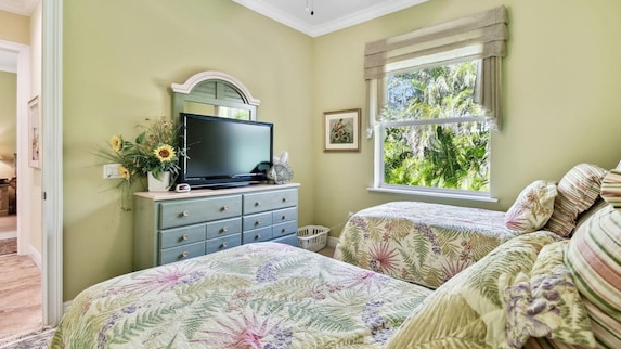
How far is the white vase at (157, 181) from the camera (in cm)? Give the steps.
Edges: (147, 181), (169, 181)
Actual size ≈ 18.9 cm
Size in the image = 169 - 147 = 22 px
Focal length ≈ 290 px
Depth = focal length · actual size / size in the image = 290 · 18.9 / 22 = 249.1 cm
